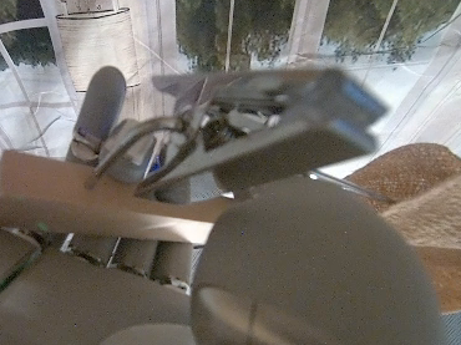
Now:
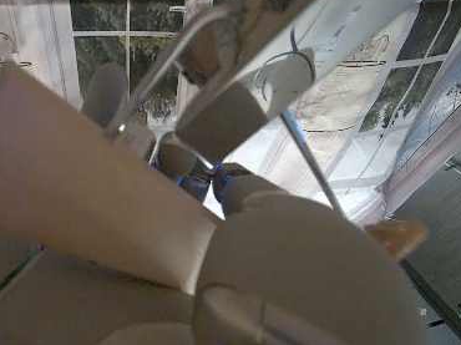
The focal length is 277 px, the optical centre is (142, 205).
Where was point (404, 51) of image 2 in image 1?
out of view
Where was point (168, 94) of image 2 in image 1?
[280, 28]
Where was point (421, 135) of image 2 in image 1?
out of view
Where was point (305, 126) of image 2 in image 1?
out of view
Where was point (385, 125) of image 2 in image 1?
out of view
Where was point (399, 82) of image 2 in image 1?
out of view
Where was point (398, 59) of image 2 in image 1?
out of view
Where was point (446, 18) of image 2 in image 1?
out of view
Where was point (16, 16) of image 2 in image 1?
out of view
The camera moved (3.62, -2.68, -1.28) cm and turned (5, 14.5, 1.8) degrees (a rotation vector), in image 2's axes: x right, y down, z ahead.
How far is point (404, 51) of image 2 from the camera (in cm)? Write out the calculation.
In image 1: out of view, so can't triangulate
Depth by eye ≈ 46.8 cm
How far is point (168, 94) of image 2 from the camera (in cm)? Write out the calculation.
In image 1: (280, 28)
Lens distortion: small, but non-square pixels can throw off triangulation
Depth by eye ≈ 43.7 cm
